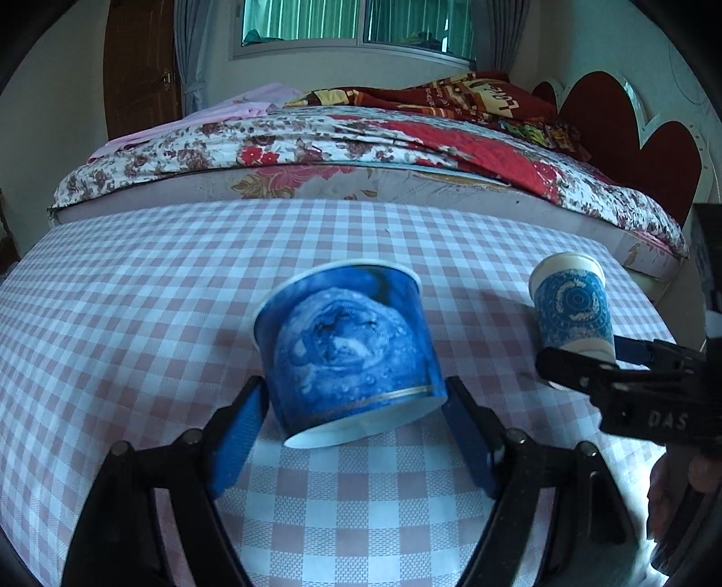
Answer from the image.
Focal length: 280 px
Operator: How far is the surface at <254, 515> from me, looking through this camera?
(A) 10 centimetres (B) 14 centimetres
Robot: (A)
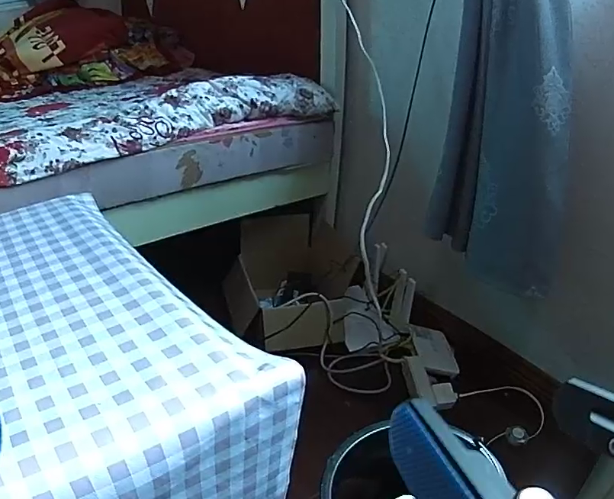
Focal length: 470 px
Operator: How far is the surface at <366, 181> from me, looking through this camera?
(A) 85 centimetres (B) 121 centimetres (C) 172 centimetres
Robot: (B)
